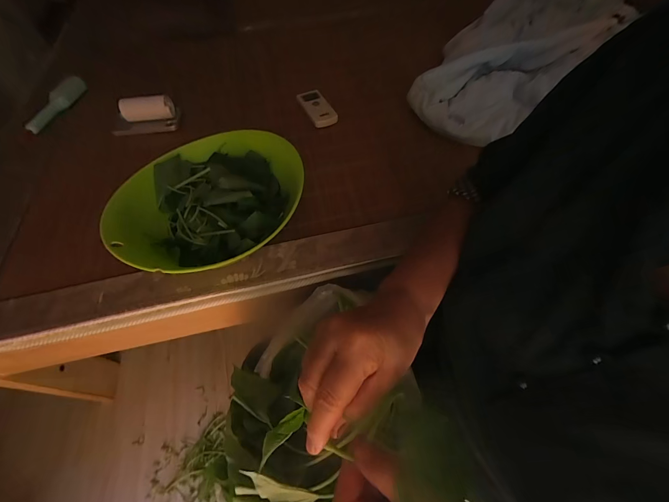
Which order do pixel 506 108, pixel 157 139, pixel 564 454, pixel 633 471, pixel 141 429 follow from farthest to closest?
pixel 141 429, pixel 157 139, pixel 506 108, pixel 564 454, pixel 633 471

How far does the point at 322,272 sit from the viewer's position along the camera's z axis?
0.474 meters

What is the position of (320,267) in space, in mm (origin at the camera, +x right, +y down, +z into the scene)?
(-22, 26, 469)

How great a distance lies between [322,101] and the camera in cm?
71.6

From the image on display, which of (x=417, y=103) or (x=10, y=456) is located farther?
(x=10, y=456)

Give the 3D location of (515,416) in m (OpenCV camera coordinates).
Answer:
(0.139, 0.127, 0.226)

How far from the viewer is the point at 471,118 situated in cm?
60.7

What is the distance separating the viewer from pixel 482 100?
0.613 metres

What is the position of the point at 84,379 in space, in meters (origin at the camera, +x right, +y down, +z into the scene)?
(-0.691, 0.355, 0.815)

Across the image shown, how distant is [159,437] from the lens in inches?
30.41

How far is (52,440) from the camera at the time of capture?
2.813 ft

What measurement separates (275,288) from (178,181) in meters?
0.245

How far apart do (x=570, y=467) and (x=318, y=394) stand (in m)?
0.171

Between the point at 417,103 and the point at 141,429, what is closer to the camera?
the point at 417,103

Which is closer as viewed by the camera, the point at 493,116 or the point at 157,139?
the point at 493,116

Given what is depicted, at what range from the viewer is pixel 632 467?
17.0 centimetres

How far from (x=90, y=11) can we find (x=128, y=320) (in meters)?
1.167

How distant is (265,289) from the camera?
476 mm

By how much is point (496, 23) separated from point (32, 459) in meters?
1.766

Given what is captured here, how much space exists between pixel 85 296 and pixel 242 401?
312 mm

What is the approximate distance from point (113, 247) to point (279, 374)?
10.68 inches

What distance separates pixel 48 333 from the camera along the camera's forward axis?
0.441 m

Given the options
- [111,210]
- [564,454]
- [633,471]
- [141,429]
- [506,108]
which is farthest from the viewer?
[141,429]
